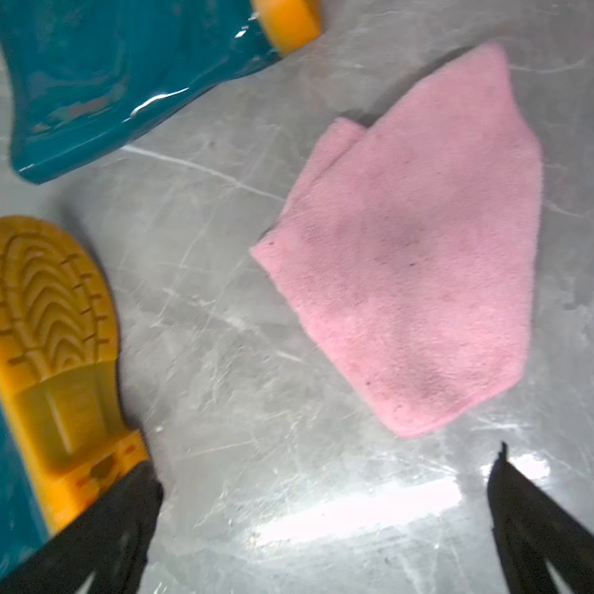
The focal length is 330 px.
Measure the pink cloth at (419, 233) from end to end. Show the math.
True size ~ 15.8 cm
Edges: (366, 129), (500, 392)
Size in pixels = sqrt((500 - 366)**2 + (392 - 129)**2) = 295 px
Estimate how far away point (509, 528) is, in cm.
8.2
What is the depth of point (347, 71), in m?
0.236
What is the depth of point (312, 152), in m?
0.234
